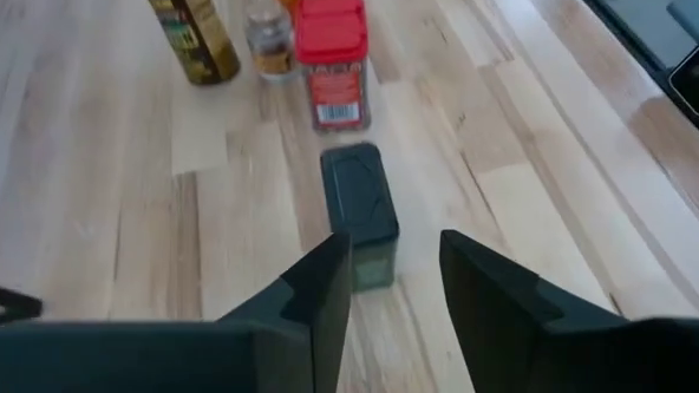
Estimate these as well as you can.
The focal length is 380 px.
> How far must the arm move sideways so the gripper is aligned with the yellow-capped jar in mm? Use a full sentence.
To line the gripper up with the yellow-capped jar, it needs to move 139 mm to the left.
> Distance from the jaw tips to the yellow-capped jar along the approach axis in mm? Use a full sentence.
The along-axis distance from the fingertips to the yellow-capped jar works out to 214 mm.
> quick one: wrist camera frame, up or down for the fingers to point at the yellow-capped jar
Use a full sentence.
In the camera picture, the vertical way to aim at the yellow-capped jar is up.
